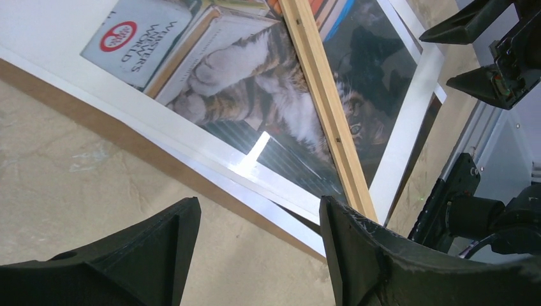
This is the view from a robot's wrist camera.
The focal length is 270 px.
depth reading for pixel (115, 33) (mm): 187
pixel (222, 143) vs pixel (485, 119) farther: pixel (485, 119)
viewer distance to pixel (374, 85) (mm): 327
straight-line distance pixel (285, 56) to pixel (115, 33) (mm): 141
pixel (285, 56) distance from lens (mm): 260
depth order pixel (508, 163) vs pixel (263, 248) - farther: pixel (508, 163)
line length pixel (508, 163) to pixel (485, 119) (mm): 129
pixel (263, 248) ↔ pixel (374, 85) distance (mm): 226
